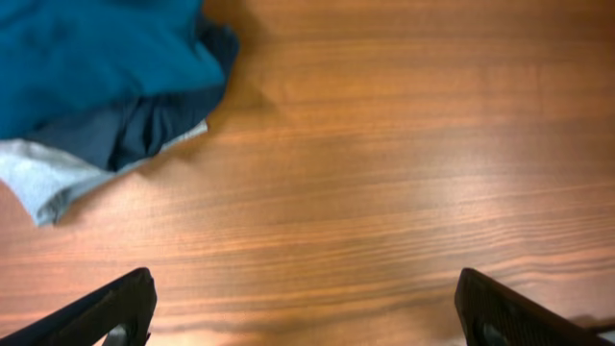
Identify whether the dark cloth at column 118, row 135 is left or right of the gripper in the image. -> Left
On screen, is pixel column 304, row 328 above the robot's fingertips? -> No
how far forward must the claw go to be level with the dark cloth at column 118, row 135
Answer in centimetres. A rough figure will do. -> 25 centimetres
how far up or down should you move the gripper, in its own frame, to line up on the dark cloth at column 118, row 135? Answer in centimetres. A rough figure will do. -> Down: 4 centimetres
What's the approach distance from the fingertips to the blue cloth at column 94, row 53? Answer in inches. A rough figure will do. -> 9 inches
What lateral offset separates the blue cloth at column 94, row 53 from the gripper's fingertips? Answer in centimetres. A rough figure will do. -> Left: 20 centimetres
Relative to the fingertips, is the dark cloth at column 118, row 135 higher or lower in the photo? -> Higher
